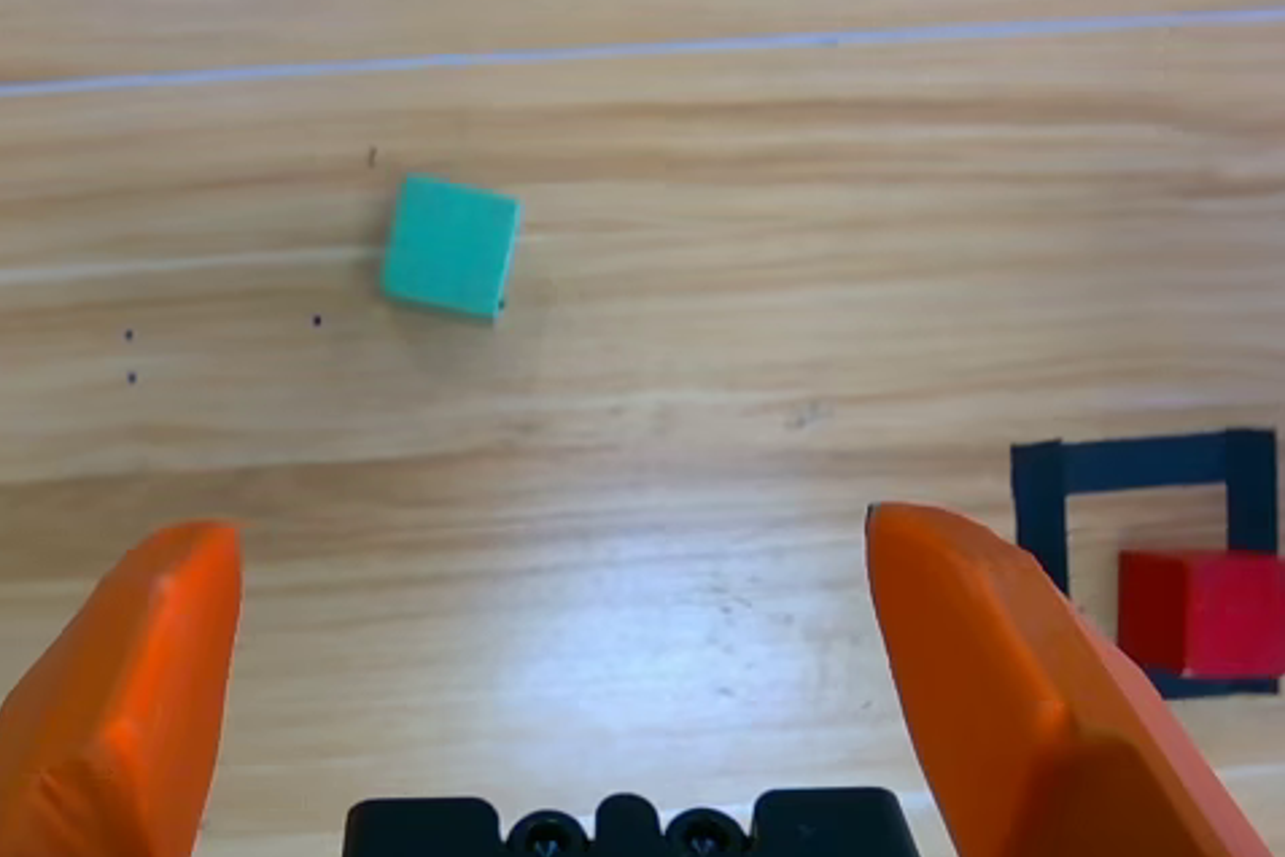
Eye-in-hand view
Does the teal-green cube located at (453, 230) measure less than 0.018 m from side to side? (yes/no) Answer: no
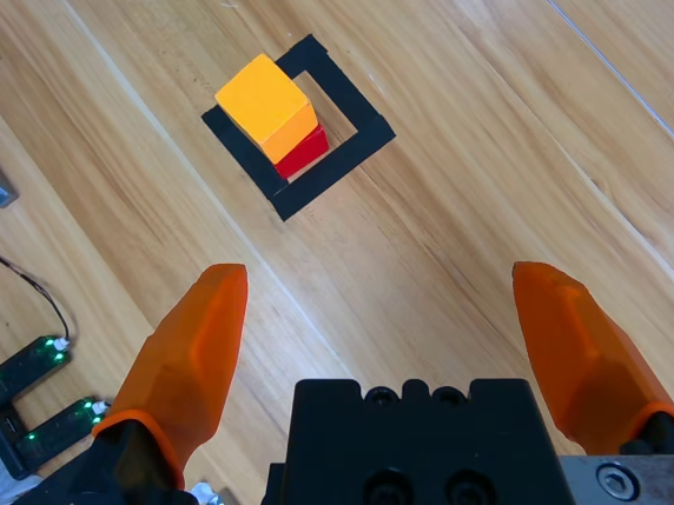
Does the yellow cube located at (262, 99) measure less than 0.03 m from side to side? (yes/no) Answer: no
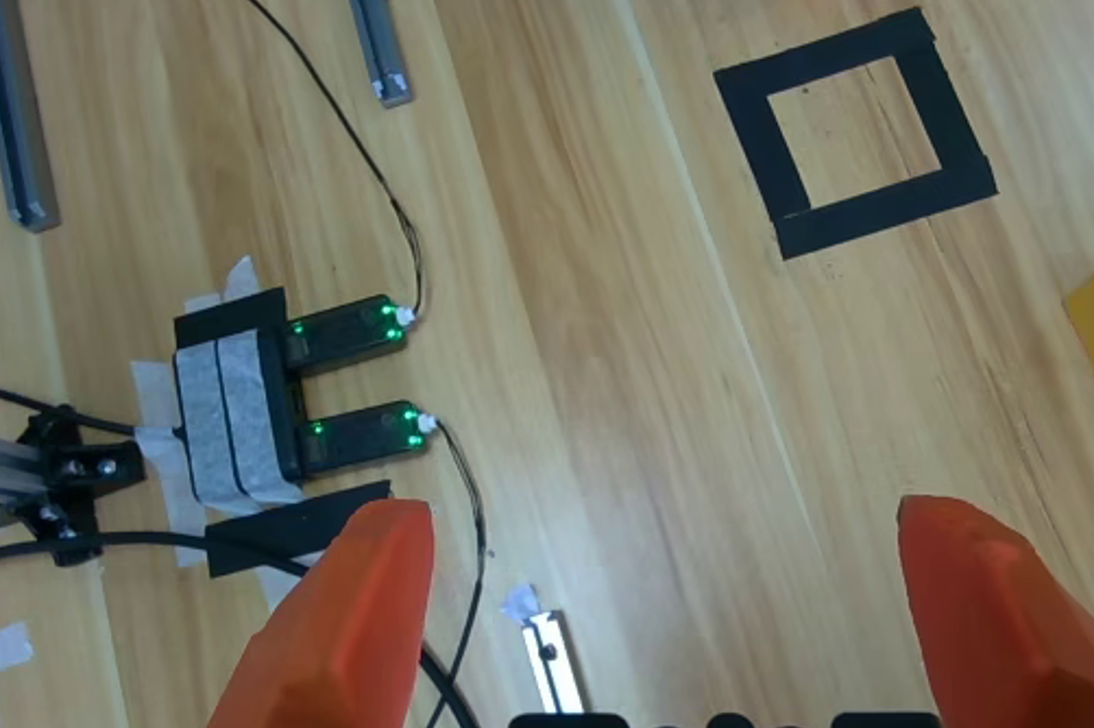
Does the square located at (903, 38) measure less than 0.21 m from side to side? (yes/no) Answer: yes
